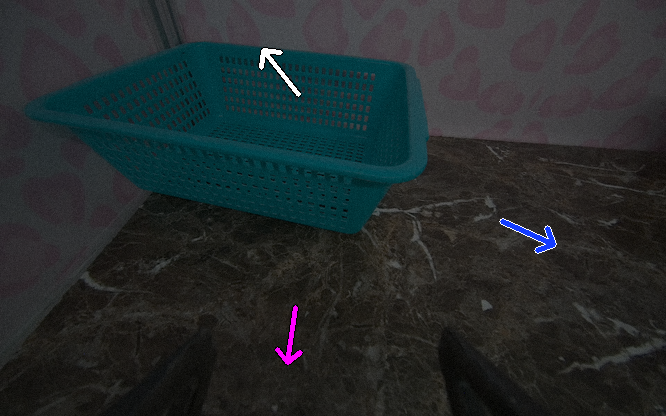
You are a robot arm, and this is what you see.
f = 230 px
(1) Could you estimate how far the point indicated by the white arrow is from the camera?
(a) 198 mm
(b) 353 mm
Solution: (b)
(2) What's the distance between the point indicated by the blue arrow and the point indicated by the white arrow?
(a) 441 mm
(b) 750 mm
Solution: (a)
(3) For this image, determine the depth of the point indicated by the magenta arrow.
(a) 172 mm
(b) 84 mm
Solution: (a)
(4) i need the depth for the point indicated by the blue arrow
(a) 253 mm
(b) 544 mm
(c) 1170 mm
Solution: (a)
